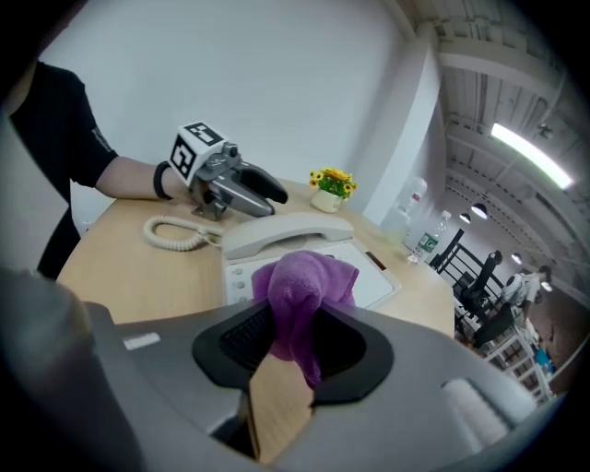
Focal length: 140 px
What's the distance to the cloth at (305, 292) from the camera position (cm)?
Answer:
Around 8.8 cm.
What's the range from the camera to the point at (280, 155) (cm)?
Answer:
77.6 cm.
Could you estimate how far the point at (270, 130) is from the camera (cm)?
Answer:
66.3 cm or so.
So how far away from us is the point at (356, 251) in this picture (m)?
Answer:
Looks like 0.204 m.
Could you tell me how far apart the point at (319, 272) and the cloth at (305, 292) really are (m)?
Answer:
My estimate is 0.021 m.
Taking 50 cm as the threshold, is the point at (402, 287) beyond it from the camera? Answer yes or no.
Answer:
No.
